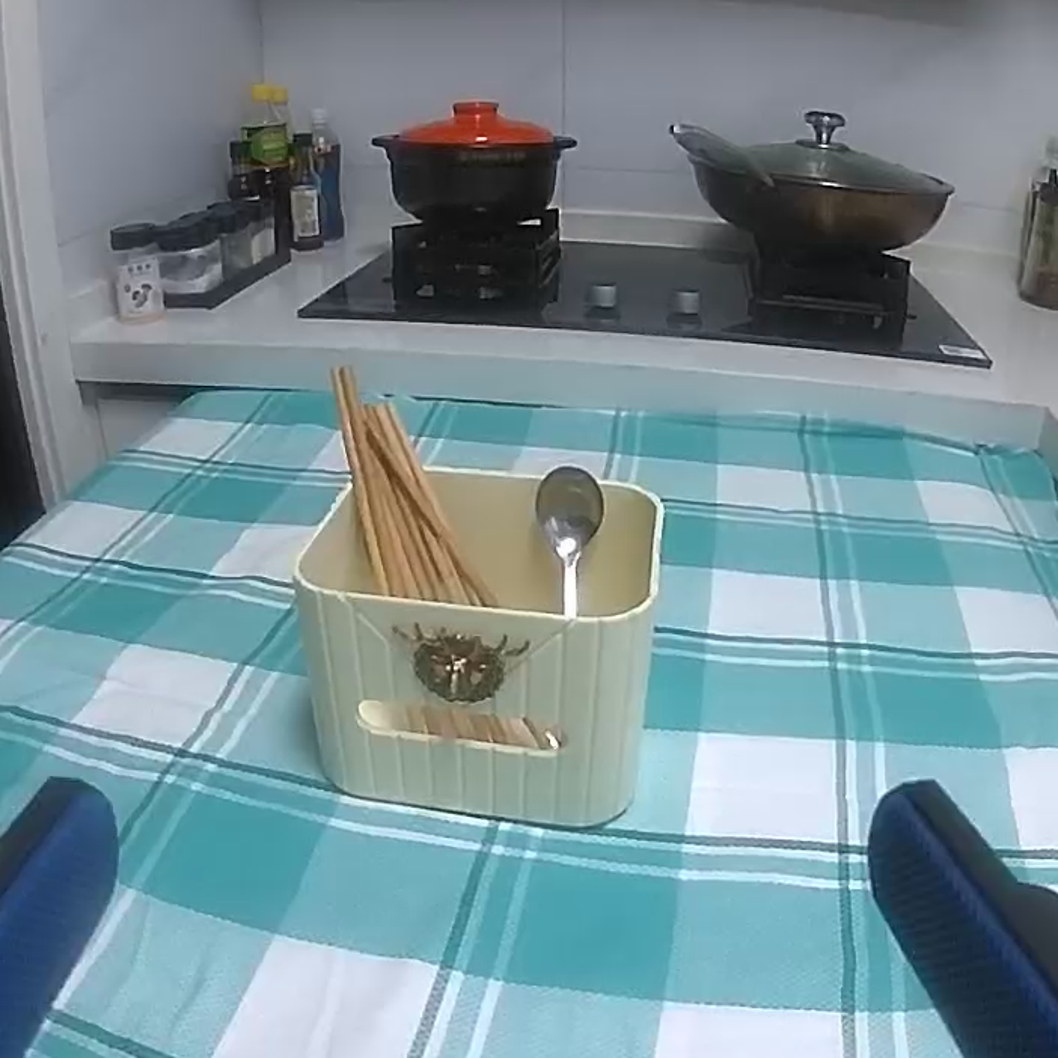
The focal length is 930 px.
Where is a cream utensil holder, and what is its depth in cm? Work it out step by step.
Pixel: (383, 662)
Edges: (301, 631), (648, 659)
Apparent span = sqrt((648 - 301)^2 + (659 - 631)^2) = 348 px
Real span ≈ 15.2 cm
Depth = focal length * real span / apparent span = 930 * 15.2 / 348 = 40.6 cm
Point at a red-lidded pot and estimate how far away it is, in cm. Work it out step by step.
Pixel: (475, 165)
Edges: (389, 162), (556, 162)
Apparent span = 556 - 389 = 167 px
Real span ≈ 20.1 cm
Depth = focal length * real span / apparent span = 930 * 20.1 / 167 = 111.9 cm
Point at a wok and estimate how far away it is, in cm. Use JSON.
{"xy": [810, 199], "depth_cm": 90.6}
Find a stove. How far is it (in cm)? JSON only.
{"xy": [517, 273], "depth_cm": 107.0}
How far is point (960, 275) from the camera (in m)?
1.231
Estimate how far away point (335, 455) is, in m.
0.803
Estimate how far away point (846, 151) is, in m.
0.976
